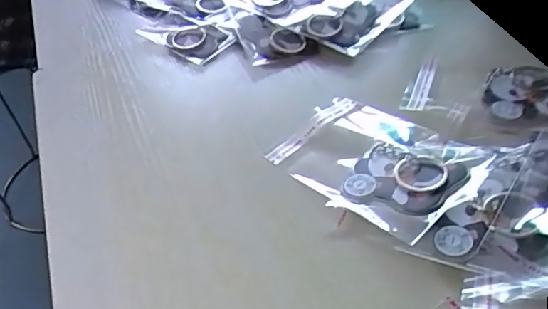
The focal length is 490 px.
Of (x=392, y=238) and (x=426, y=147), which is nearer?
(x=392, y=238)

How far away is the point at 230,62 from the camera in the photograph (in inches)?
13.69

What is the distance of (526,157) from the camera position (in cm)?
24.6

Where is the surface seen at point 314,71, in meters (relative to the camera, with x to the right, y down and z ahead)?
(0.029, -0.058, 0.343)

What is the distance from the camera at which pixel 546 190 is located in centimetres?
22.6

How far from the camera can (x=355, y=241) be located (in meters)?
0.232

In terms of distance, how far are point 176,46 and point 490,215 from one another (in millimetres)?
244

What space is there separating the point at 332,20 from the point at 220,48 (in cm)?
8.5

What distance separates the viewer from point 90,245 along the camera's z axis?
47.7 cm

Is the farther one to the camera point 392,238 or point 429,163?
point 429,163

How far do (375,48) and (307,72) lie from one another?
0.178 feet

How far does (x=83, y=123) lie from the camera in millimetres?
398

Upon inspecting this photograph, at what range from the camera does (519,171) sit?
23.9 centimetres

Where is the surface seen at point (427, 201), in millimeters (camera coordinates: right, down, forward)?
(74, 22, 236)

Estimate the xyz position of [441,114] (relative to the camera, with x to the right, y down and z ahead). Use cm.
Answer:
(9.6, -2.3, 28.1)

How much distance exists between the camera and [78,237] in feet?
1.547

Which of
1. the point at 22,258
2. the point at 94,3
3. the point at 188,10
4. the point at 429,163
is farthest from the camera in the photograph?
the point at 22,258

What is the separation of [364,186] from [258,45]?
0.151 metres

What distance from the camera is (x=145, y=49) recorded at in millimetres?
375

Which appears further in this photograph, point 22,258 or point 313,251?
point 22,258

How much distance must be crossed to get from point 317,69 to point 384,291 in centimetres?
17.8

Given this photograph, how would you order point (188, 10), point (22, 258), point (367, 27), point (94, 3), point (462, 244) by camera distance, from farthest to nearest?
1. point (22, 258)
2. point (94, 3)
3. point (188, 10)
4. point (367, 27)
5. point (462, 244)

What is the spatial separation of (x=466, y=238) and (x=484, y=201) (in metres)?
0.021
